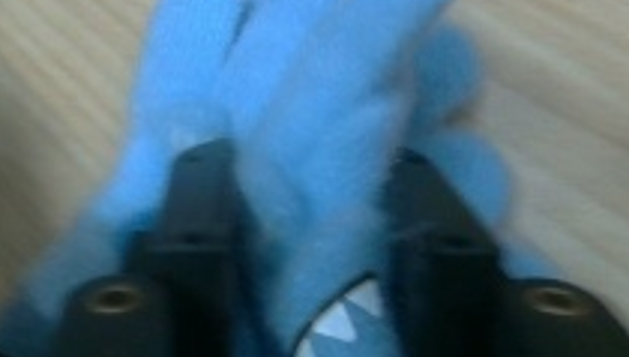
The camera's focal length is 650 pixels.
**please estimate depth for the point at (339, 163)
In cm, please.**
7.7 centimetres

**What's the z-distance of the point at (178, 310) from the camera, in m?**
0.068 metres

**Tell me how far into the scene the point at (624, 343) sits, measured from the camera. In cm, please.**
6.4 centimetres

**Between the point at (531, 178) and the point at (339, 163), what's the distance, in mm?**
53 millimetres

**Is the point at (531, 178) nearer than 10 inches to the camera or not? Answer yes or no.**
Yes

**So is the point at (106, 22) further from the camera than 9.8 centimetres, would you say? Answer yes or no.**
Yes

